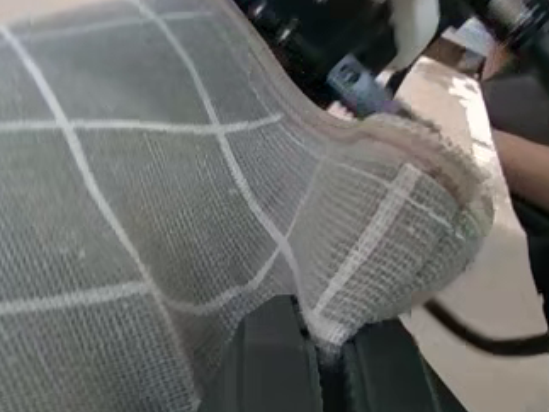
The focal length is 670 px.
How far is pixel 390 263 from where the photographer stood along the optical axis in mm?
80

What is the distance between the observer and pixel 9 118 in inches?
5.32

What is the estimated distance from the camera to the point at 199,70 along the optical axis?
154 mm

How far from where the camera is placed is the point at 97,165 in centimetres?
13.1

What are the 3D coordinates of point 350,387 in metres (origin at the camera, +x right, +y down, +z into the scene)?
(0.008, 0.020, 0.071)

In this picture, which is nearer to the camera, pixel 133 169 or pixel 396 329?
pixel 396 329

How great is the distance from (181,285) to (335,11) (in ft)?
0.314

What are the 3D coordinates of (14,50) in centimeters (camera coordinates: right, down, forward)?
(-6.0, -3.6, 15.5)

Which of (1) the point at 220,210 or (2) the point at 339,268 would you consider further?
(1) the point at 220,210

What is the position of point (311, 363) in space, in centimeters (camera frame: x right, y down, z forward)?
(0.4, 1.7, 7.3)

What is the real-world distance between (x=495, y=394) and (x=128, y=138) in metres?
0.181

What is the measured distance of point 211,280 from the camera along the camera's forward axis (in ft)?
0.391

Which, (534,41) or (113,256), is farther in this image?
(534,41)

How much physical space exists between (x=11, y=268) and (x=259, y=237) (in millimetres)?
44

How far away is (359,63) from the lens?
190mm

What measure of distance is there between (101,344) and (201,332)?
1.8cm

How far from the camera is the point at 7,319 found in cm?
9.7

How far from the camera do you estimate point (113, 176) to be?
13.0 cm

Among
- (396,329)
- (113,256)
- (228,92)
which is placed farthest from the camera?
(228,92)

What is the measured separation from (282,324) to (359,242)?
13mm

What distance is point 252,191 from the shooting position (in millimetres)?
132

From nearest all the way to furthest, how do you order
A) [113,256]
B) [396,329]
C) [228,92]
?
[396,329], [113,256], [228,92]

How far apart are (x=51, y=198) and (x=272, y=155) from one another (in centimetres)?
4.3
